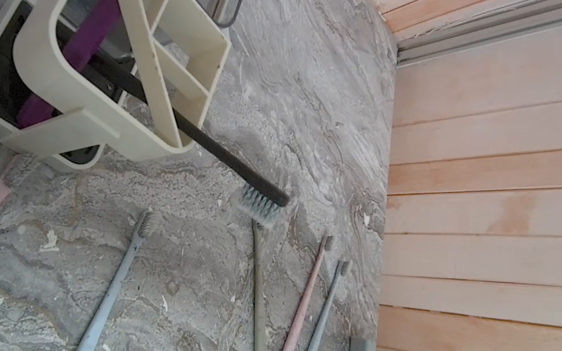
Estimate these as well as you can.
What depth does the camera see the toothbrush holder @ (75, 76) at? In cm, please. No need to be exact. Spell it out.
Answer:
fifteen centimetres
Estimate the extra distance from the camera to the spot at (377, 23) compared with the spot at (327, 156). In cm, please. No need to be exact. Spell it out.
Answer:
fifteen centimetres
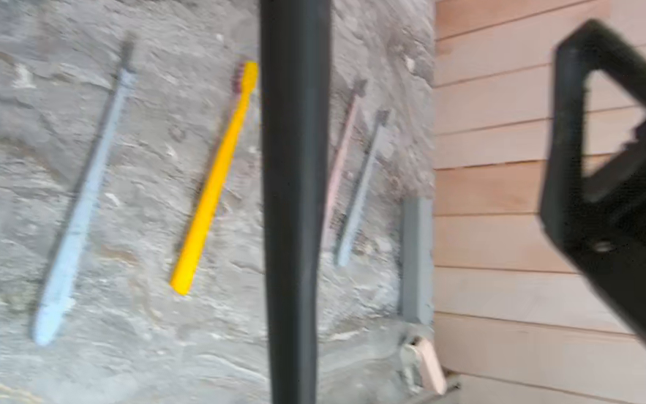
What depth does the camera see the spot at (352, 158) at? In cm, please. No need to be exact. Spell it out.
Answer:
fifty-two centimetres
Estimate the extra distance from the camera to the spot at (508, 91) compared with the spot at (143, 9). In cm, please. No need to be exact. Spell it out.
Answer:
thirty-seven centimetres
